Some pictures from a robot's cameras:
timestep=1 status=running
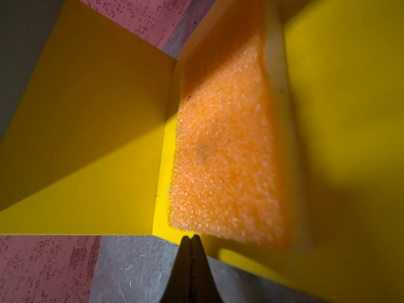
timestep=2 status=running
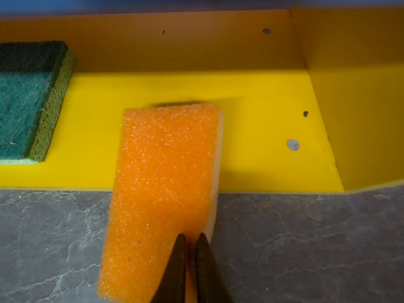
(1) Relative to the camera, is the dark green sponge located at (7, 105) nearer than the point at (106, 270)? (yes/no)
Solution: No.
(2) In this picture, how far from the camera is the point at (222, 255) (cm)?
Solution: 12.7
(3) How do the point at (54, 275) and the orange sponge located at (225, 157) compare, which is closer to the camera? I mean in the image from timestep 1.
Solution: orange sponge located at (225, 157)
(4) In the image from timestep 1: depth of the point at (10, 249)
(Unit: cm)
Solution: 32.8
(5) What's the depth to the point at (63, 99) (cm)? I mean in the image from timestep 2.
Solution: 15.0
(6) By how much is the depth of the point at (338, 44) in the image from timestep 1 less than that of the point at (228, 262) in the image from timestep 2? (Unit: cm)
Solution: 5.8
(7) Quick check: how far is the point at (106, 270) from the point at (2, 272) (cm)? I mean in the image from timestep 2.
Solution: 9.0
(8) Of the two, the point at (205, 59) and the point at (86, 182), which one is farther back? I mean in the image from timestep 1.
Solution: point at (86, 182)
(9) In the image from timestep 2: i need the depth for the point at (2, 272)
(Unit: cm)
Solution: 11.4
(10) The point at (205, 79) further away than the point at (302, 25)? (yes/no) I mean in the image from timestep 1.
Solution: Yes.
